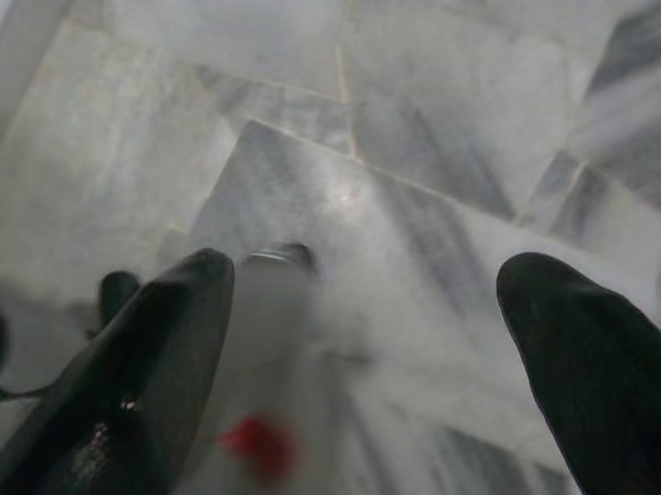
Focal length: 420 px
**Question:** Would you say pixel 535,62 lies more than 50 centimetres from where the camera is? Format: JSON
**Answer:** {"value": true}

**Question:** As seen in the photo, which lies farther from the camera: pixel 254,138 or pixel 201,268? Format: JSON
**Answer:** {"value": "pixel 254,138"}

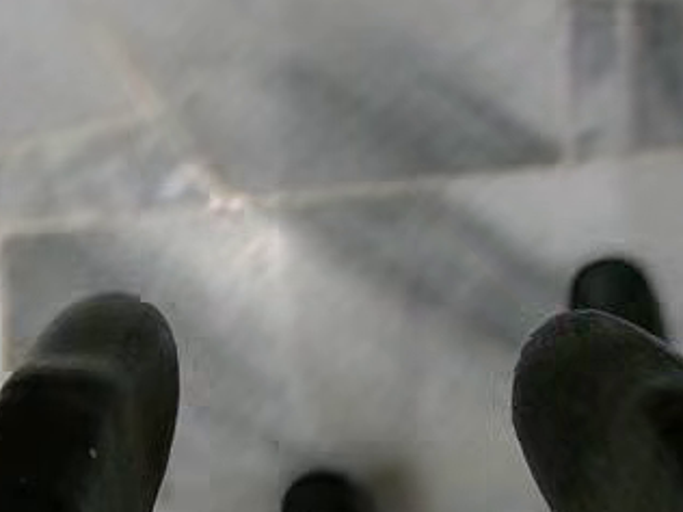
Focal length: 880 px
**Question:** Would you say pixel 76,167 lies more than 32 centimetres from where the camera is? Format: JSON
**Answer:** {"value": true}

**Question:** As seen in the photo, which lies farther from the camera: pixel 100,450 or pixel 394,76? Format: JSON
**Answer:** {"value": "pixel 394,76"}

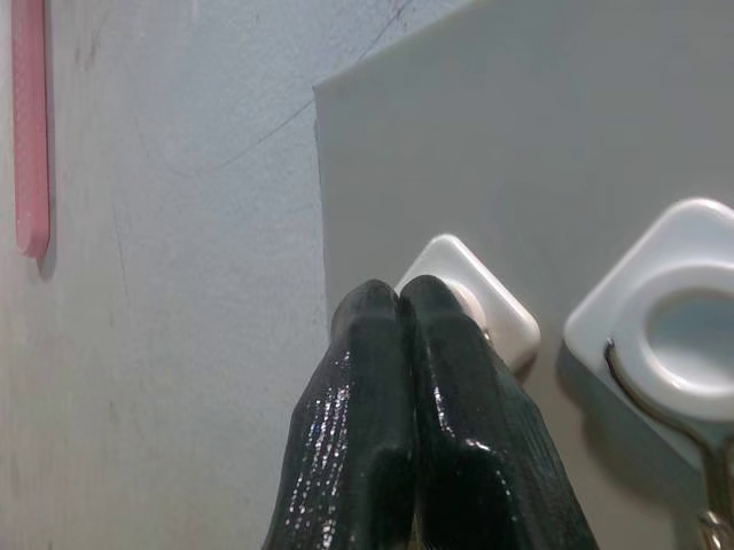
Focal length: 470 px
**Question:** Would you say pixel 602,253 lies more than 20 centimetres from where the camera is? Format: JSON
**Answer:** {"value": false}

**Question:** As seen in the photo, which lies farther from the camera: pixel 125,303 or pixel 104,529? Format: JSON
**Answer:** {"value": "pixel 104,529"}

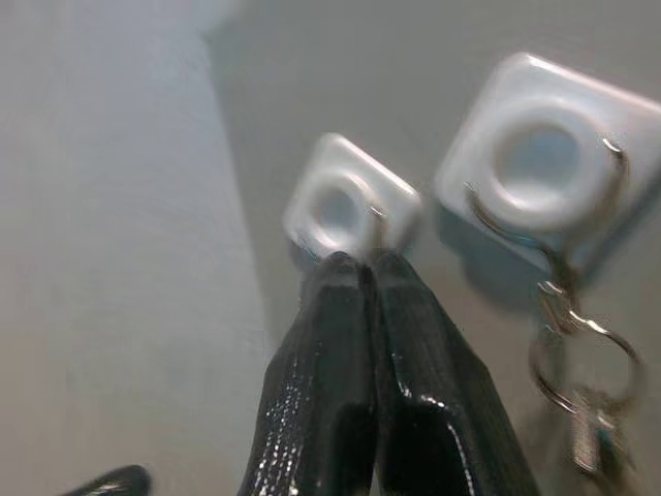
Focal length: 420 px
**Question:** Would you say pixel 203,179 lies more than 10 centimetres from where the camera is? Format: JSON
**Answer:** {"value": true}

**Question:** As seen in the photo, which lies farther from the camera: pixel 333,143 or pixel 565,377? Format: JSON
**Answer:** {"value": "pixel 333,143"}

